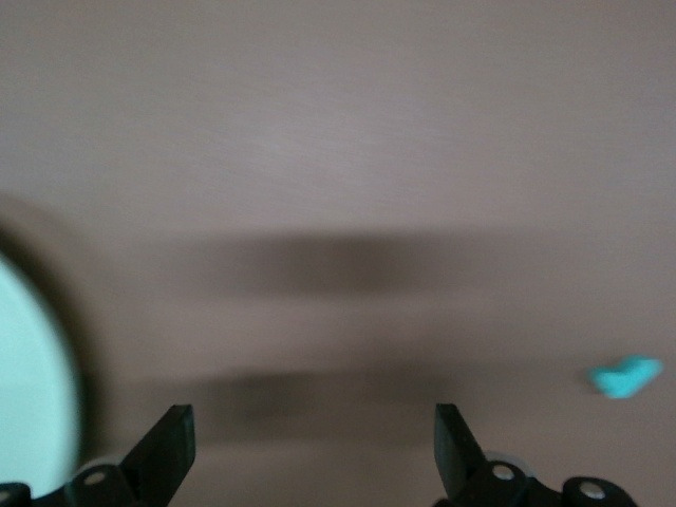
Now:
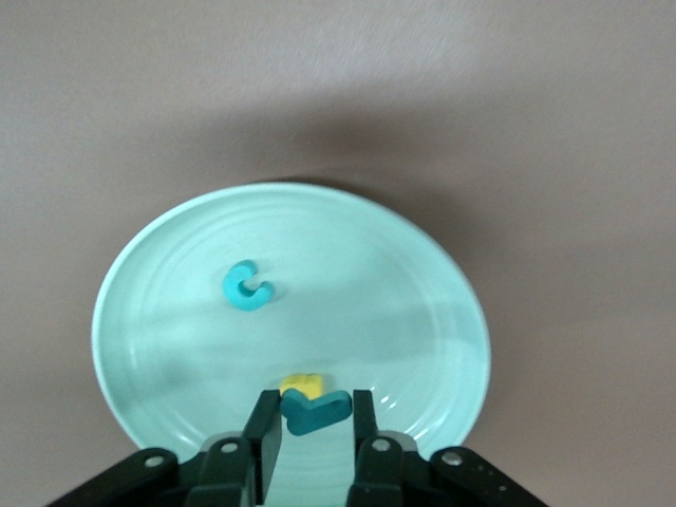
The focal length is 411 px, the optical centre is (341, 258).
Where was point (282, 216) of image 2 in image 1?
out of view
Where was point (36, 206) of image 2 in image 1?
out of view
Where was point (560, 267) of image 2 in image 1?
[190, 324]
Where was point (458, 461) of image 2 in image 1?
on the gripper
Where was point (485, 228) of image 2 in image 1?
[109, 271]
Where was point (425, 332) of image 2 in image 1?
[33, 377]
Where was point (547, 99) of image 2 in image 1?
[163, 151]
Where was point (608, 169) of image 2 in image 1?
[228, 227]
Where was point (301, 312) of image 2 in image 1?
out of view
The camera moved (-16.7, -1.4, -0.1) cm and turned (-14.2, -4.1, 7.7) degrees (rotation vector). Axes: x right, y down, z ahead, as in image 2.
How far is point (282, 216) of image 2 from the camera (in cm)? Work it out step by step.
Match in image 1: out of view, so can't triangulate
Depth by eye ≈ 18.8 cm
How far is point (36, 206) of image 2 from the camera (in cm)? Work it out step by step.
Match in image 1: out of view, so can't triangulate
Depth by eye ≈ 19.9 cm
